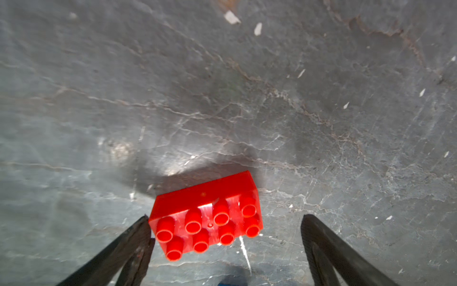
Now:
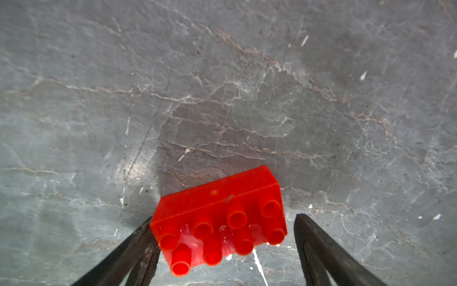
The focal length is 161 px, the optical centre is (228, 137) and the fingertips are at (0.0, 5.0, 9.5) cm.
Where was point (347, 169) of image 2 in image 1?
[324, 179]
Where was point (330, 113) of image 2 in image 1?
[315, 133]
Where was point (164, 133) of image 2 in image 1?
[173, 142]
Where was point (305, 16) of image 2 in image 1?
[304, 53]
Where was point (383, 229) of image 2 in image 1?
[346, 225]
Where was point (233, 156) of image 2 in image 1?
[231, 163]
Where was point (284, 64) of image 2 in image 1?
[282, 91]
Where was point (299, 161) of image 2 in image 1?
[285, 170]
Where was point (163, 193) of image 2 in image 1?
[168, 190]
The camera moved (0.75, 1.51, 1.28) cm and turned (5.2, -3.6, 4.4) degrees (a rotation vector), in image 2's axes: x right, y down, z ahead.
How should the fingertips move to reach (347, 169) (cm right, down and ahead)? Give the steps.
Same point in image 1: (324, 179)
Lens distortion: small, but non-square pixels can throw off triangulation
Estimated depth ≈ 10.2 cm
Right of the camera = (x - centre x) · depth / focal length = (347 - 228) · 10.2 / 161 = 7.5 cm
Down from the camera = (y - centre y) · depth / focal length = (169 - 137) · 10.2 / 161 = 2.0 cm
From the fingertips = (right, down, depth) - fingertips = (7.5, 2.0, 10.2) - (0.0, 5.0, 9.5) = (7.5, -3.0, 0.7) cm
Is that point where the fingertips would close? no
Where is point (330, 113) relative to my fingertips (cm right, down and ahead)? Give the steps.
Same point in image 1: (315, 133)
Lens distortion: small
Corrected for the turn = (315, 133) rotated by (-5.2, 3.6, -4.4) degrees = (329, 140)
Disparity in y = 140 - 113 = 27 px
Pixels from centre = 140 - 137 = 3 px
Depth = (focal length · move down - pixels from centre · move ahead) / disparity = (161 · 1.51 - 3 · 1.28) / 27 = (243.11 - 3.84) / 27 = 239.27 / 27 = 8.9 cm
Right of the camera = (x - centre x) · depth / focal length = (330 - 228) · 8.9 / 161 = 5.6 cm
Down from the camera = (y - centre y) · depth / focal length = (113 - 137) · 8.9 / 161 = -1.3 cm
From the fingertips = (right, down, depth) - fingertips = (5.6, -1.3, 8.9) - (0.0, 5.0, 9.5) = (5.6, -6.3, -0.6) cm
Is that point where the fingertips would close? no
